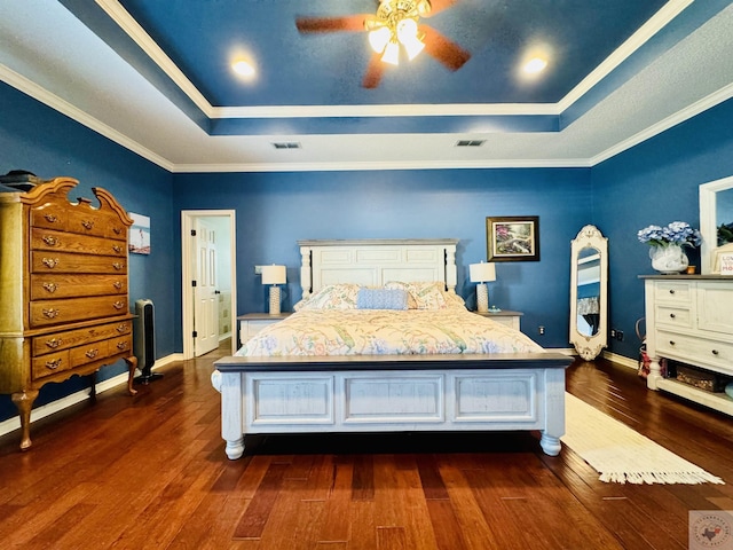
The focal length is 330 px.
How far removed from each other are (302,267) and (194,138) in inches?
72.9

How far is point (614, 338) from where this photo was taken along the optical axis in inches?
159

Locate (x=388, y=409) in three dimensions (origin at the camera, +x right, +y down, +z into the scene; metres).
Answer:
(0.13, 0.81, 1.96)

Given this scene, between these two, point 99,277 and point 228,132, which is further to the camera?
point 228,132

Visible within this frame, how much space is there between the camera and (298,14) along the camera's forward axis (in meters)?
2.14

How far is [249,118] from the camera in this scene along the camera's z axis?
341 cm

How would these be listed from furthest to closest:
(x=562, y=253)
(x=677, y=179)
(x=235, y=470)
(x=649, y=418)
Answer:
(x=562, y=253), (x=677, y=179), (x=649, y=418), (x=235, y=470)

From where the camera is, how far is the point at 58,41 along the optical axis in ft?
6.64

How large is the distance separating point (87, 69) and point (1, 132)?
775 mm

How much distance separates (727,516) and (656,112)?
3.28m

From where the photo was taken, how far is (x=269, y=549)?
1.29 meters

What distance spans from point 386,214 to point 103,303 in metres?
3.13

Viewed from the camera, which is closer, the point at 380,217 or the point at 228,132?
the point at 228,132

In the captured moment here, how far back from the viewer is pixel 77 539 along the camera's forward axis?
4.44 ft

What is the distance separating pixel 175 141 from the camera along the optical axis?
11.7 feet

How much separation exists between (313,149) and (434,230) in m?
1.85

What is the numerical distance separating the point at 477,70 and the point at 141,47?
2.59 metres

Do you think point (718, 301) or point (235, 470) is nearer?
point (235, 470)

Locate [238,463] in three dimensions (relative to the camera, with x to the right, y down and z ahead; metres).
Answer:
(-0.75, 1.10, 1.91)

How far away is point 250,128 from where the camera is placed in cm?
341

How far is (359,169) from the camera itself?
434 centimetres

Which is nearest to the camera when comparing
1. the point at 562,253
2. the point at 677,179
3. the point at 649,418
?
the point at 649,418

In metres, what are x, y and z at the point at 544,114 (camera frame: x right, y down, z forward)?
(1.88, -1.70, 3.45)
